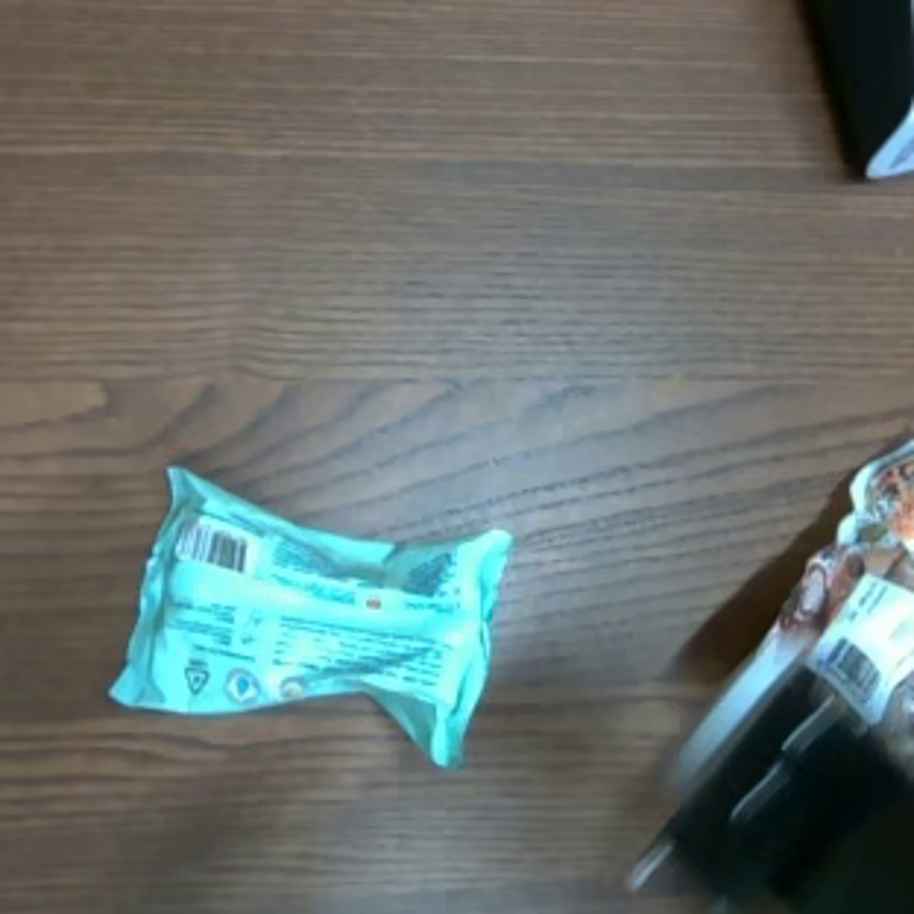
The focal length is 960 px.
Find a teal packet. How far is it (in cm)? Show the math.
Position in the image: (291, 613)
Edges: (144, 585), (489, 653)
Size in pixels = sqrt((489 - 144)^2 + (653 - 585)^2) = 352 px
True size: about 12.3 cm
Distance from the camera = focal length * true size / size in pixels = 960 * 12.3 / 352 = 33.5 cm
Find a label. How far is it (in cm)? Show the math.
Position in the image: (886, 634)
Edges: (840, 610), (909, 674)
Size in pixels = sqrt((909 - 840)^2 + (674 - 610)^2) = 94 px
True size: about 3.4 cm
Distance from the camera = focal length * true size / size in pixels = 960 * 3.4 / 94 = 34.7 cm
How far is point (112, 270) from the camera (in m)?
0.355
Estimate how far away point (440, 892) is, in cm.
35.7
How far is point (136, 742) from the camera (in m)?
0.344
